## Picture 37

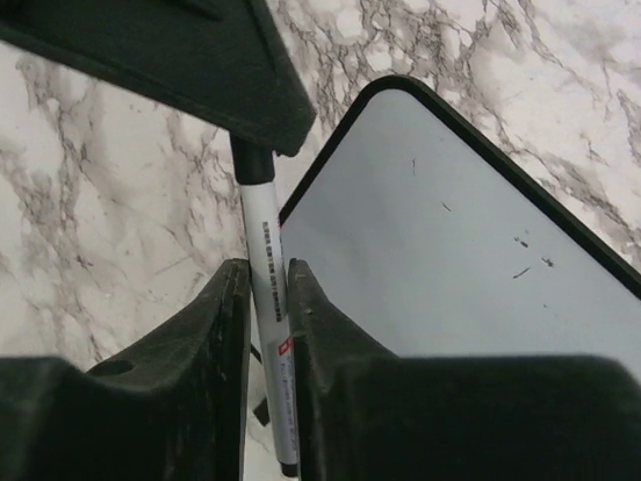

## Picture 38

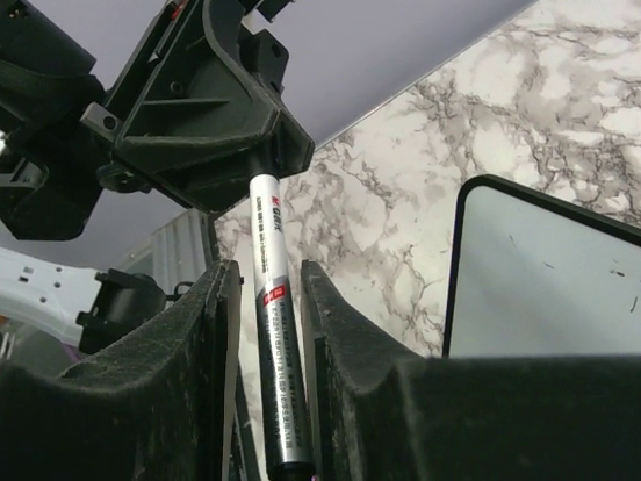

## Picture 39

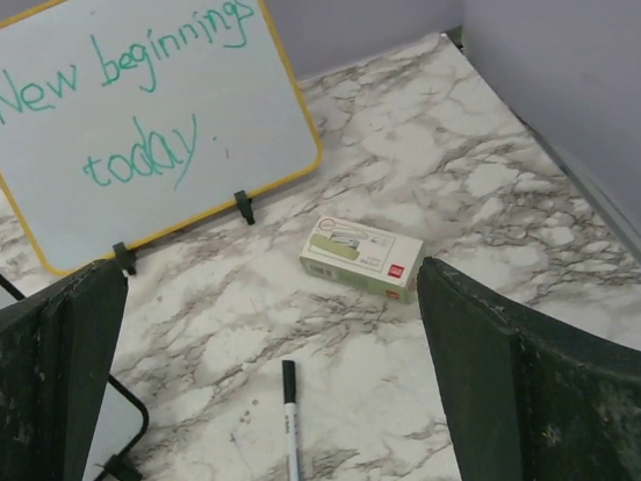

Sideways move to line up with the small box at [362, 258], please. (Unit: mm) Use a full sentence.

Compared with the fingertips, the small box at [362, 258] sits off to the side by 78 mm right.

